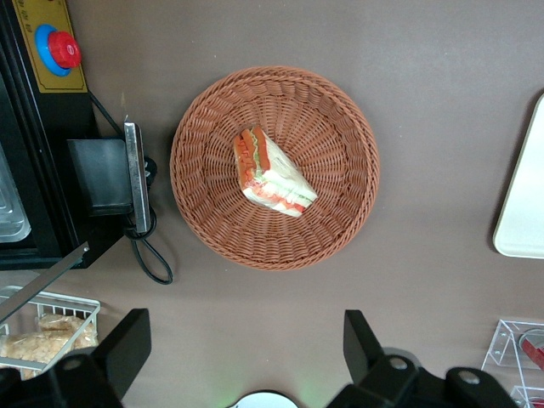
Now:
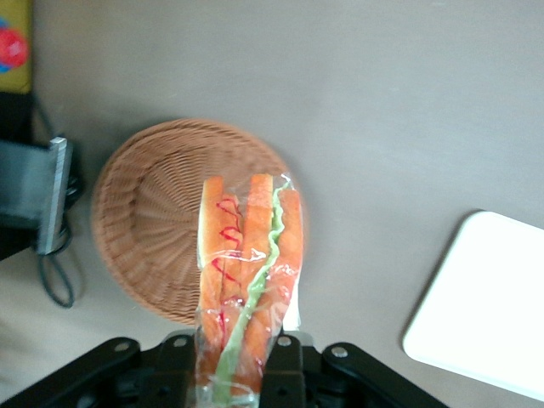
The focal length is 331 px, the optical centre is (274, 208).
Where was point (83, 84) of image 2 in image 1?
[130, 70]
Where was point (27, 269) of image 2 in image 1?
[126, 257]
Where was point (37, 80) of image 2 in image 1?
[90, 79]
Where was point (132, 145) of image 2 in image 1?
[193, 111]
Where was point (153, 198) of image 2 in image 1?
[220, 161]
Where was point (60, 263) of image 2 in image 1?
[152, 244]
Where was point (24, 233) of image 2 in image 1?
[117, 223]
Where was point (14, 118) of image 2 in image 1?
[82, 119]
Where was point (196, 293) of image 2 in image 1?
[283, 241]
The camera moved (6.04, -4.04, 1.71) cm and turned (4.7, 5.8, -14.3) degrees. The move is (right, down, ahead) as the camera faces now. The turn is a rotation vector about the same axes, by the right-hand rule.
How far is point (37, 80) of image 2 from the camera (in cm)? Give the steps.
In image 1: (90, 79)
Lens distortion: small
With the camera's turn undone = (90, 79) rotated by (-4.7, -5.8, 14.3) degrees = (87, 57)
Parallax in x = 87 − 37 = 50 px
Pixels from centre = 87 − 274 = -187 px
Depth = (focal length × move right − pixels from centre × move ahead) / parallax = (331 × 6.04 − (-187) × 1.71) / 50 = (1999.24 − (-319.77)) / 50 = 2319.01 / 50 = 46.4 cm
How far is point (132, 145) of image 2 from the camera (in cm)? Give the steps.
In image 1: (193, 111)
Lens distortion: small
With the camera's turn undone = (193, 111) rotated by (-4.7, -5.8, 14.3) degrees = (183, 116)
Parallax in x = 183 − 132 = 51 px
Pixels from centre = 183 − 274 = -91 px
Depth = (focal length × move right − pixels from centre × move ahead) / parallax = (331 × 6.04 − (-91) × 1.71) / 51 = (1999.24 − (-155.61)) / 51 = 2154.85 / 51 = 42.3 cm
